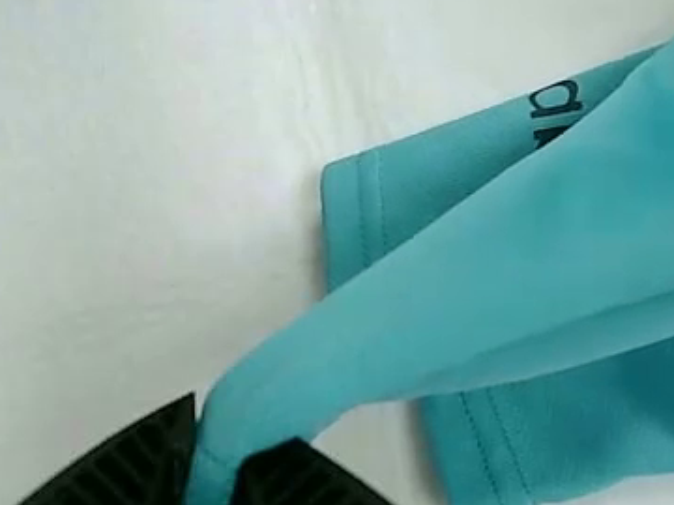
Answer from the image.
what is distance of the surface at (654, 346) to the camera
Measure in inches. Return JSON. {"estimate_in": 8.3}
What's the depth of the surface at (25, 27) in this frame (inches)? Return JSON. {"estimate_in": 13.3}
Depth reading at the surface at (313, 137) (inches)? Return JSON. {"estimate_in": 10.8}
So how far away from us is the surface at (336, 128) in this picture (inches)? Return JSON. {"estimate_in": 10.7}
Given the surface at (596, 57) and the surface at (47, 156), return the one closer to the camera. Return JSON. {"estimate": "surface at (596, 57)"}
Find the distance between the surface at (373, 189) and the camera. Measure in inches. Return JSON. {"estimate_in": 9.7}
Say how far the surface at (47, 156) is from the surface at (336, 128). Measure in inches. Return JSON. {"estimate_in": 4.7}
